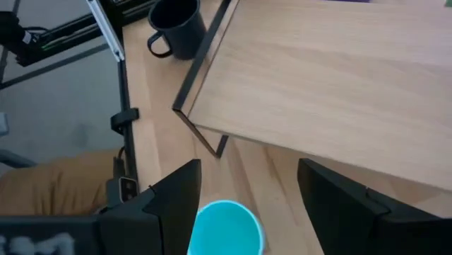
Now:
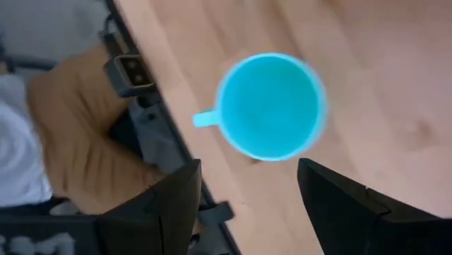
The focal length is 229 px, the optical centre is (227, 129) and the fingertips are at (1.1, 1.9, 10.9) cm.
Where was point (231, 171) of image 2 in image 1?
out of view
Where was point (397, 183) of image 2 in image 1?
out of view
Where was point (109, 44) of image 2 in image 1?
[119, 167]
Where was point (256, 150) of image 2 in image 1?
out of view
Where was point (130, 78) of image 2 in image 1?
[122, 194]
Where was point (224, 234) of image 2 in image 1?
out of view
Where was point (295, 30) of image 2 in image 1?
[253, 189]
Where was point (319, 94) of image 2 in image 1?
[260, 237]
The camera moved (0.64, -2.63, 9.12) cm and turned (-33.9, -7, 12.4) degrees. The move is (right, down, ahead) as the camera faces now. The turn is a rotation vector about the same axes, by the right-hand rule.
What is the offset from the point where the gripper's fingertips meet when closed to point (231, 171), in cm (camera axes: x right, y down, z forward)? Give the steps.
Match in image 1: out of view, so can't triangulate
Depth by eye ≈ 31.1 cm
Right of the camera = (x - centre x) · depth / focal length = (231 - 227) · 31.1 / 229 = 0.5 cm
Down from the camera = (y - centre y) · depth / focal length = (171 - 129) · 31.1 / 229 = 5.7 cm
From the fingertips = (right, down, depth) - fingertips = (0.5, 5.7, 31.1) - (1.1, 1.9, 10.9) = (-0.6, 3.8, 20.2) cm
Would closing now pinch that exact spot? no
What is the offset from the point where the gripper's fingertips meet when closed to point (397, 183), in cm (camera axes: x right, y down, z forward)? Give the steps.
Match in image 1: out of view, so can't triangulate
Depth by eye ≈ 24.4 cm
Right of the camera ≈ 18.4 cm
Down from the camera ≈ 5.8 cm
From the fingertips = (right, down, depth) - fingertips = (18.4, 5.8, 24.4) - (1.1, 1.9, 10.9) = (17.3, 3.9, 13.5) cm
Would closing now pinch that exact spot? no
